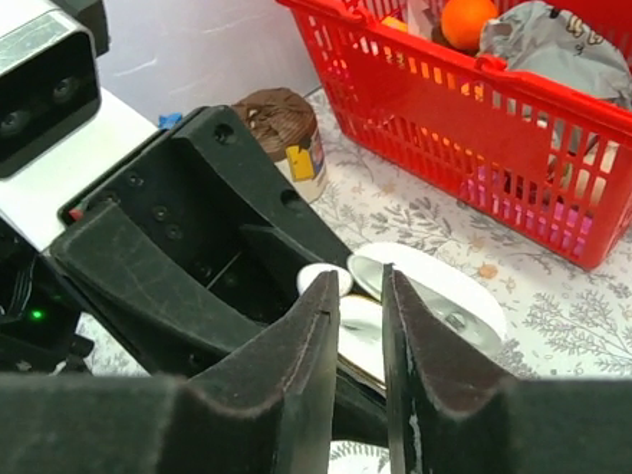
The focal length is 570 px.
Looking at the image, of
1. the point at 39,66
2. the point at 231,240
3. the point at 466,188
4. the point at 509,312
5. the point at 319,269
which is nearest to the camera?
the point at 39,66

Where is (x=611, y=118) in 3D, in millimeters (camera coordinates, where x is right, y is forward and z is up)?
(211, 382, 85)

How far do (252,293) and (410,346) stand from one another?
5.26 inches

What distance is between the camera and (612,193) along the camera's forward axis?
17.84 inches

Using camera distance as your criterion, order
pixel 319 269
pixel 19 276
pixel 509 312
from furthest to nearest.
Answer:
pixel 509 312
pixel 19 276
pixel 319 269

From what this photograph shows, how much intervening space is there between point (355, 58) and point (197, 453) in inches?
23.47

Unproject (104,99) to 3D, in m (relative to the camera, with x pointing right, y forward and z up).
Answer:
(-0.074, 0.202, 0.048)

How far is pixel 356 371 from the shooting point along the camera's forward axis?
17.0cm

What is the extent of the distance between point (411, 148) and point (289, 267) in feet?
1.591

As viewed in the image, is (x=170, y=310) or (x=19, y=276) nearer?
(x=170, y=310)

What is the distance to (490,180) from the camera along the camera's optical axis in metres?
0.581

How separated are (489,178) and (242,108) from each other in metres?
0.295

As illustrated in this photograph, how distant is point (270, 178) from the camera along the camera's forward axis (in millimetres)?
202

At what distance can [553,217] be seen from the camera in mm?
543

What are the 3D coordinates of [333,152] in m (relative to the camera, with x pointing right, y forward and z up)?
(0.025, 0.768, 0.115)

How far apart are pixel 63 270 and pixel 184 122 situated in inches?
2.50

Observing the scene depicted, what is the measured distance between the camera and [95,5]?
0.584 feet

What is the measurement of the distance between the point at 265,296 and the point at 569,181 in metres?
0.364

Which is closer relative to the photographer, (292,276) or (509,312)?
(292,276)

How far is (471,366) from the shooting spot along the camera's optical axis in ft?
0.272

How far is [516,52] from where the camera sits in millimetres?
586

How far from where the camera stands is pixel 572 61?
57.7 cm

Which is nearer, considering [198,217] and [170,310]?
[170,310]
